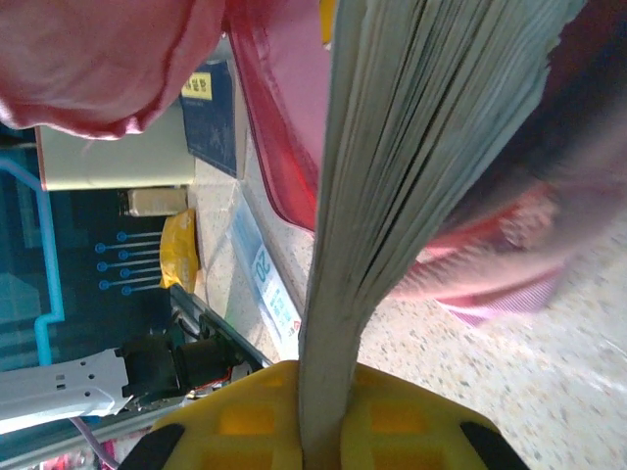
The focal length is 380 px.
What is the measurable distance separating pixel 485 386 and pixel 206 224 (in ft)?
1.519

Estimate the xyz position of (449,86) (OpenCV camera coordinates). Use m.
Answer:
(0.023, -0.026, 0.064)

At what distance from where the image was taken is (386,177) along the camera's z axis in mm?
66

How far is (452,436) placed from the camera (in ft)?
0.197

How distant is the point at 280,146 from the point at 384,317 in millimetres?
153

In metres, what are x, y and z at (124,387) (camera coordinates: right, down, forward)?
(-0.220, 0.172, 0.440)

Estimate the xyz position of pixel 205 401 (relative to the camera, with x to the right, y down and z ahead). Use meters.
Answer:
(-0.021, 0.031, 0.071)

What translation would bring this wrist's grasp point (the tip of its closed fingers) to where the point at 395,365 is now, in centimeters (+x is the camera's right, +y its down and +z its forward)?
(5.6, 5.7, 18.2)

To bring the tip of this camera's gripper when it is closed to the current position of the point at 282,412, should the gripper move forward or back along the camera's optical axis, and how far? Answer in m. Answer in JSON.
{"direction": "back", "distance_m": 0.024}

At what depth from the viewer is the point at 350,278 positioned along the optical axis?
0.227 ft

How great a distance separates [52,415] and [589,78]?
523mm

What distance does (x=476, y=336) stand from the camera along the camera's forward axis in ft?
0.713

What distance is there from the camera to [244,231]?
1.507 feet

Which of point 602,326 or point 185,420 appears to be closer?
point 185,420

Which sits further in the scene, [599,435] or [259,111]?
[259,111]

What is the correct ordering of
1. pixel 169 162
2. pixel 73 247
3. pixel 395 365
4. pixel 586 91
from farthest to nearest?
pixel 73 247 → pixel 169 162 → pixel 395 365 → pixel 586 91

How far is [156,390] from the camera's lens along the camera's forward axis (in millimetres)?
461

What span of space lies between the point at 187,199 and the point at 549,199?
57.4cm

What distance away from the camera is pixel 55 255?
68.9cm

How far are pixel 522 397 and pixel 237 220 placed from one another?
36.2 centimetres

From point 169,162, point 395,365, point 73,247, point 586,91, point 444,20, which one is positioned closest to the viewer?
point 444,20

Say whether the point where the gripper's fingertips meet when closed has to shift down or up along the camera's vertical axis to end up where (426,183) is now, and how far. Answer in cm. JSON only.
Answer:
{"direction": "up", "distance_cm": 4.4}

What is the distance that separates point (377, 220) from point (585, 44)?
6.14 inches

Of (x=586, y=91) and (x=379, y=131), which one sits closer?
(x=379, y=131)

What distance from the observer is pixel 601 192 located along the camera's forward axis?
0.161 m

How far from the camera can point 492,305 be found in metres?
0.203

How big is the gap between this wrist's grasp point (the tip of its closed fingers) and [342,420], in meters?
0.025
